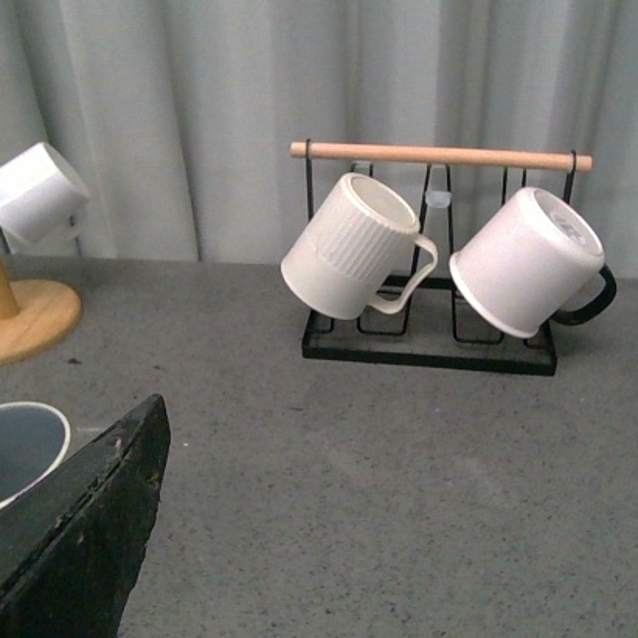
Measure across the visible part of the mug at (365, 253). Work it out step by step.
Physical span ~ 11.6 cm
Endpoints: (323, 314), (403, 200)
Apparent span = sqrt((403 - 323)**2 + (314 - 200)**2) = 139 px
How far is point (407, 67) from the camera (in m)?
0.595
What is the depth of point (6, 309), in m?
0.588
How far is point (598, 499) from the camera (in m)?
0.422
